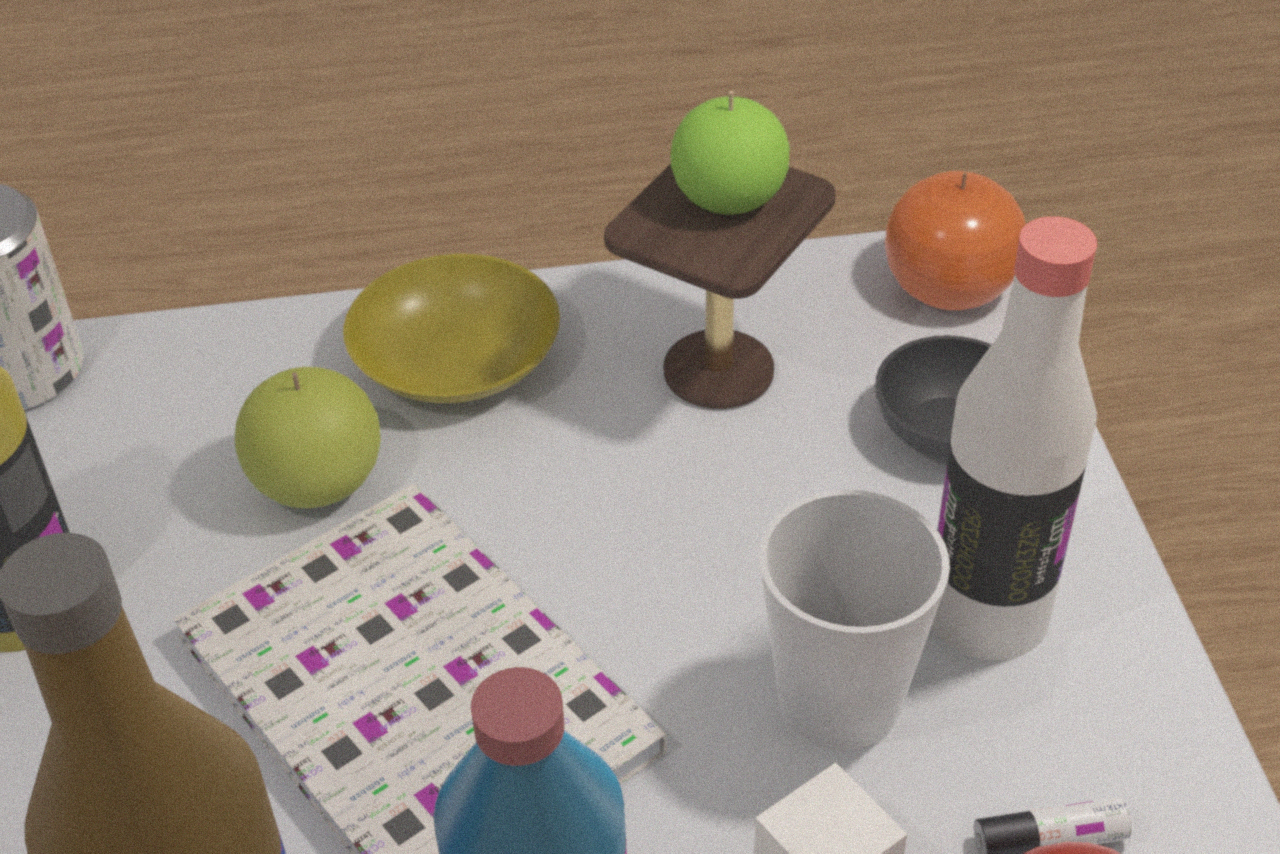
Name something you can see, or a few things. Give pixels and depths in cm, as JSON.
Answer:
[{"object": "cup", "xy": [852, 585], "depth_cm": 80.0}, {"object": "book", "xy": [393, 668], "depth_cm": 81.1}]

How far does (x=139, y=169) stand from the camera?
221.6 centimetres

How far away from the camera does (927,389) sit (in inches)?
37.46

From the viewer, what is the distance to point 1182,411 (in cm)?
186.2

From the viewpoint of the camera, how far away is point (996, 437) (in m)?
0.732

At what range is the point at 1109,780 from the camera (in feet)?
2.550

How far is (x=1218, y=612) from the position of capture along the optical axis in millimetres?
1664

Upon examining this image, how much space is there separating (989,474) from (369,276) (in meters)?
1.404

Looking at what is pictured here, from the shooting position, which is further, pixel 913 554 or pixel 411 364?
pixel 411 364

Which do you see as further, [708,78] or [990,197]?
[708,78]

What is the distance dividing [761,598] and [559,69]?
162.0 centimetres

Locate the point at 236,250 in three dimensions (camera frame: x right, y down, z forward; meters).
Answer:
(-0.489, -0.214, 2.093)

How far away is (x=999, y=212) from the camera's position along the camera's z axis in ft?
3.162

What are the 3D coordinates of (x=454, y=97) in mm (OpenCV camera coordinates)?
(-249, -442, 2319)

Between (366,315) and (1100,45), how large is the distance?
166.6cm

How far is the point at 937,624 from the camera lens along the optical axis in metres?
0.834

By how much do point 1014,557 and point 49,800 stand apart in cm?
43.0

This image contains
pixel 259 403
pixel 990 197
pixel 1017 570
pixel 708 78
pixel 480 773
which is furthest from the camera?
pixel 708 78
